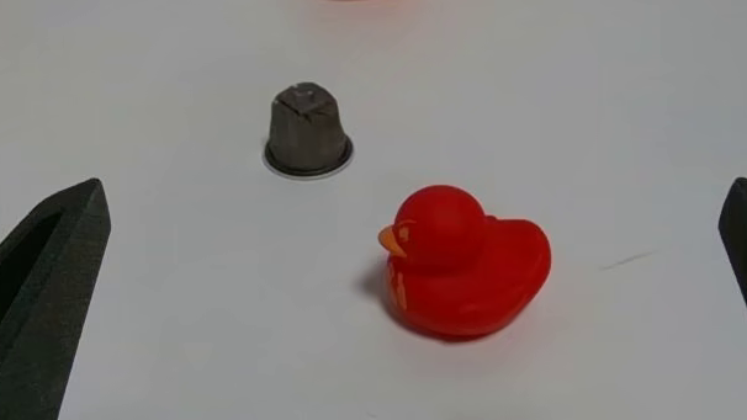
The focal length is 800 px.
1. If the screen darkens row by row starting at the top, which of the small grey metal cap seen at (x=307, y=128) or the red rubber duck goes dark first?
The small grey metal cap.
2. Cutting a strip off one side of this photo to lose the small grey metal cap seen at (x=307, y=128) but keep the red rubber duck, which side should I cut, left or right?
Left.
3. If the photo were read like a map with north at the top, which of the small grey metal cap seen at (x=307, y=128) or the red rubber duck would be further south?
The red rubber duck.
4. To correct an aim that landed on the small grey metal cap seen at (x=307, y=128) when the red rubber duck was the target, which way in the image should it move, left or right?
Right.
